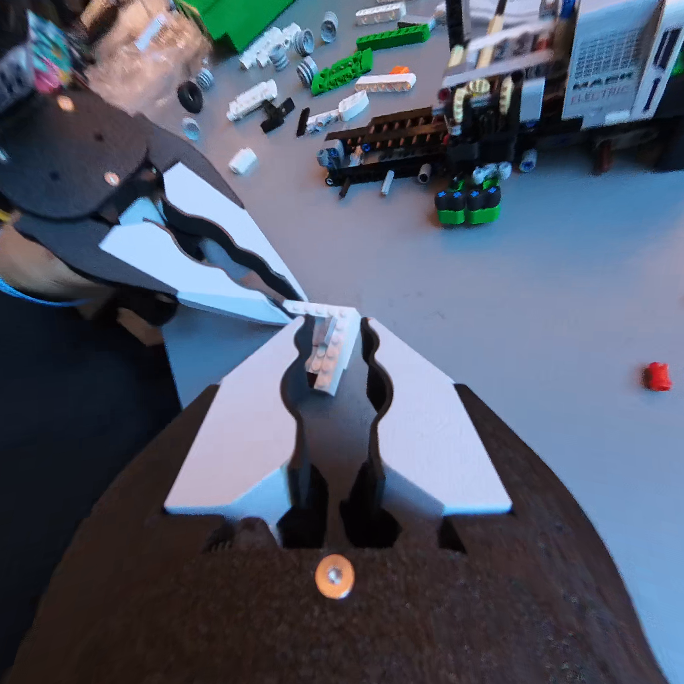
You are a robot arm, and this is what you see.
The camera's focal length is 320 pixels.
### How far away does the point at 35,353 sit from the point where this was shot? Measure in inches.
7.5 in

### Estimate the camera's range to the point at 177,426. Measure in inches.
3.2 in

### which of the point at 364,167 and the point at 399,271 does the camera see from farther away
The point at 364,167

### Find the distance between the point at 359,251 and the camera. Measure in inches.
8.3 in

### does the point at 413,204 sit closer to the lens than the point at 273,106 does
True or false?
True

### Checking: how far is the point at 273,106 from the point at 364,167? Measure in inches.
6.3 in

